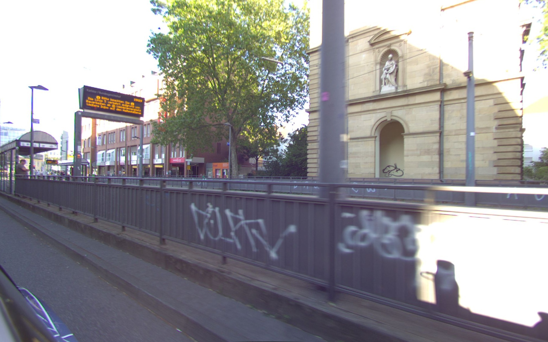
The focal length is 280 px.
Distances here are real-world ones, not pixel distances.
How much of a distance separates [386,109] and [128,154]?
48315 millimetres

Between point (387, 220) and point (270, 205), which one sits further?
point (270, 205)

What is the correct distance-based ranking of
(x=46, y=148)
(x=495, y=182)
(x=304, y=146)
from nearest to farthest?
1. (x=495, y=182)
2. (x=46, y=148)
3. (x=304, y=146)

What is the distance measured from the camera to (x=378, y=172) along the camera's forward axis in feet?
62.4

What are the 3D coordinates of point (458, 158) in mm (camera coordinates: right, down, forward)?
(10441, -604, 15740)

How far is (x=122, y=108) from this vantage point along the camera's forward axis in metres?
8.18

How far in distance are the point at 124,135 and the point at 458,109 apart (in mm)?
54507

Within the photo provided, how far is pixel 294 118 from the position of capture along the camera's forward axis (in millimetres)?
26363

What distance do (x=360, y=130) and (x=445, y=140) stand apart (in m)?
5.04

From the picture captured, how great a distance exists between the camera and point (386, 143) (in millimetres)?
21495

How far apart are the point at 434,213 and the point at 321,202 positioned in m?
4.29

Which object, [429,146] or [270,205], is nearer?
[270,205]

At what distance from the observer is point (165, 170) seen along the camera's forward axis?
141 ft

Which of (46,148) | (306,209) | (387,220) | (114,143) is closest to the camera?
(387,220)

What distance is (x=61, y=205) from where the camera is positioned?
7.78m

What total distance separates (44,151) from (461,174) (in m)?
22.5

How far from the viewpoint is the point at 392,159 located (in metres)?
21.2

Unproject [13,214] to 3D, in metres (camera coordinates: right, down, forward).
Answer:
(-8.62, 1.44, 9.58)

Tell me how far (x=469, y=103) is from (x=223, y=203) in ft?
46.3

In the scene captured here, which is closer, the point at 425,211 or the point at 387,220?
the point at 387,220

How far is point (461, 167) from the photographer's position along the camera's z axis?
51.3 feet

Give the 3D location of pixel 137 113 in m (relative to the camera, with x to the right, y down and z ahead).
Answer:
(-3.92, -1.64, 8.44)

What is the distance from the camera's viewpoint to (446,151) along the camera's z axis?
634 inches
